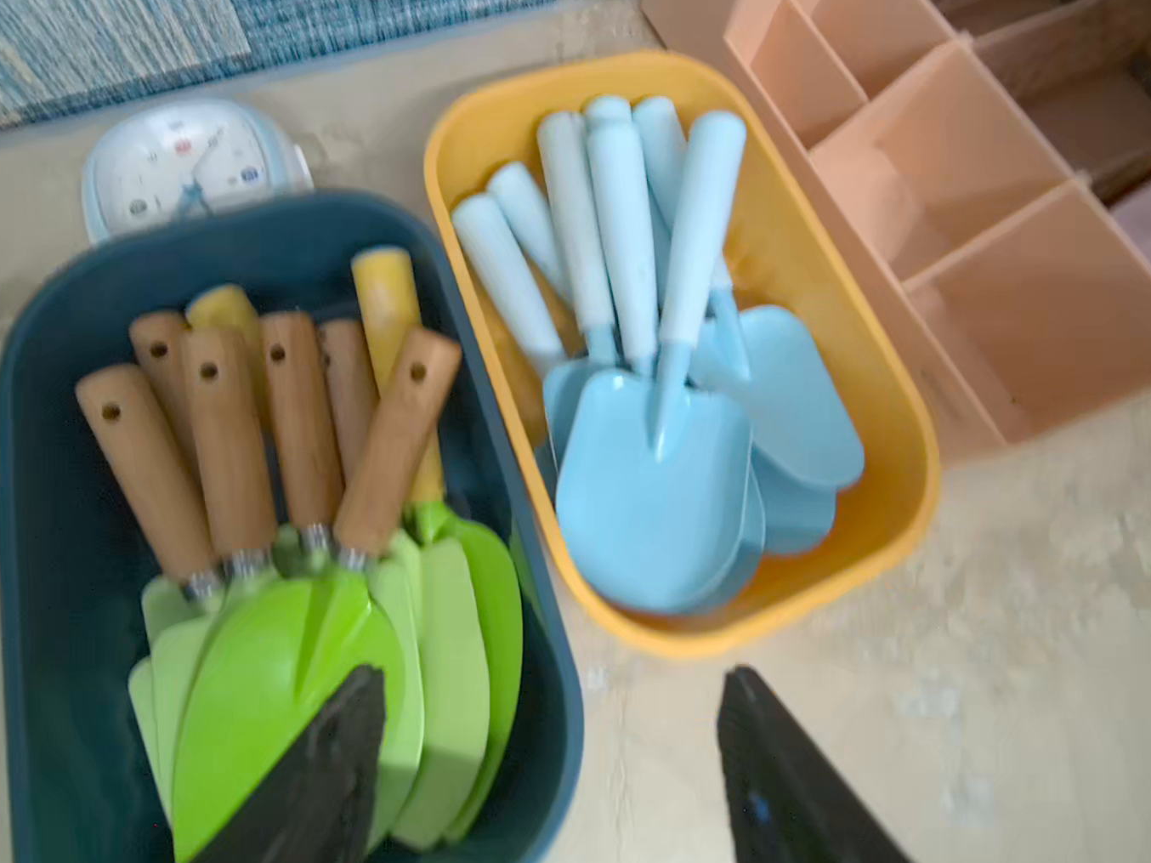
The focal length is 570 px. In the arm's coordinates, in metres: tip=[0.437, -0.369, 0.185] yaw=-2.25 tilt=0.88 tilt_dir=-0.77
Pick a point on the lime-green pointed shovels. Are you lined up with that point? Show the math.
Lime-green pointed shovels: pixel (292, 654)
Going straight down, the gripper lands at: (525, 660)
Offset right in the picture ~ -0.084 m
Offset up in the picture ~ 0.002 m
Picture right, in the arm's axes = (cos(yaw), sin(yaw)) = (cos(-2.25), sin(-2.25)) = (-0.628, -0.778)
Picture up, in the arm's axes = (-sin(yaw), cos(yaw)) = (0.778, -0.628)
Move = offset right * picture right + offset up * picture up = -0.084 * (-0.628, -0.778) + 0.002 * (0.778, -0.628) = (0.054, 0.064) m
Target = tip + move = (0.437, -0.369) + (0.054, 0.064) = (0.491, -0.305) m
Distance to move = sqrt(0.054**2 + 0.064**2) = 0.084 m
Lined up (within 0.02 m)? 0.084 >= 0.02, so no
